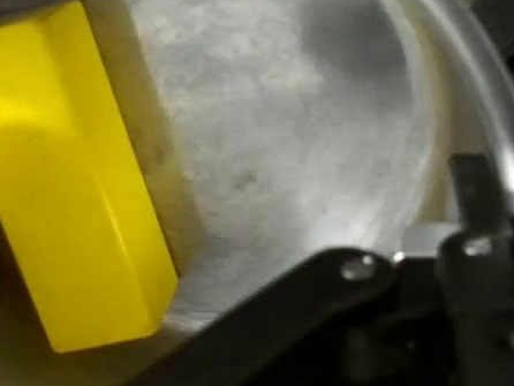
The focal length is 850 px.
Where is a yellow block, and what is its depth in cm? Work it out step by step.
Location: (59, 178)
Edge pixels: (4, 22), (118, 342)
Apparent span = sqrt((118 - 4)^2 + (342 - 22)^2) = 340 px
Actual span: about 8.2 cm
Depth = focal length * actual span / apparent span = 850 * 8.2 / 340 = 20.5 cm
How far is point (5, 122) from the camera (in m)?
0.195
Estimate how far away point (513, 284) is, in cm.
11.7
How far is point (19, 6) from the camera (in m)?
0.213
